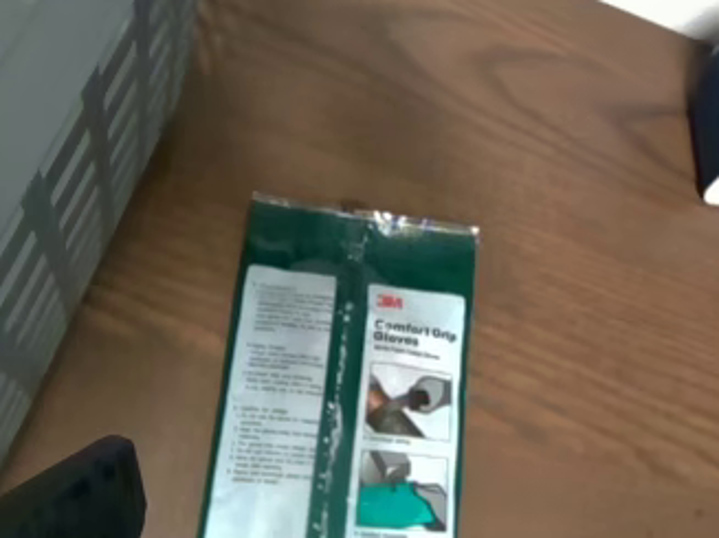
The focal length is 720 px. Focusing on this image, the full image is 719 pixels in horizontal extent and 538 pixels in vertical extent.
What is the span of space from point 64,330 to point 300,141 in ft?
0.593

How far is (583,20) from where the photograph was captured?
21.16 inches

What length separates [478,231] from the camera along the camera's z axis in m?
0.463

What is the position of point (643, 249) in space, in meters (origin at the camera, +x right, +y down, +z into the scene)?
(0.200, -0.014, 0.484)

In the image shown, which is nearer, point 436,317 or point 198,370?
point 198,370

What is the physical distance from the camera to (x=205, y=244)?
42.8 centimetres

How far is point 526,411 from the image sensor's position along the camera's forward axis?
43.3 cm

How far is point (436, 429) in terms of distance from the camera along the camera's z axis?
1.372 ft

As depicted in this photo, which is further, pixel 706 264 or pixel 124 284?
pixel 706 264

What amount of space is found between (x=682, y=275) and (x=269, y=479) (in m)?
0.309

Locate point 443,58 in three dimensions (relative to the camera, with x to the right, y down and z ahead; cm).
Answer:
(6.0, -15.1, 50.0)

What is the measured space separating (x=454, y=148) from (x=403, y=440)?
0.196m

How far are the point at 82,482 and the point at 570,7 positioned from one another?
545 mm

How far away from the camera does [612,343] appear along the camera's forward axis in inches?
18.02

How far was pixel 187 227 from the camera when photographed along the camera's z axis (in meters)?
0.429

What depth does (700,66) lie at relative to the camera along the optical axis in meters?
0.548

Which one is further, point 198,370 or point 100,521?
point 198,370
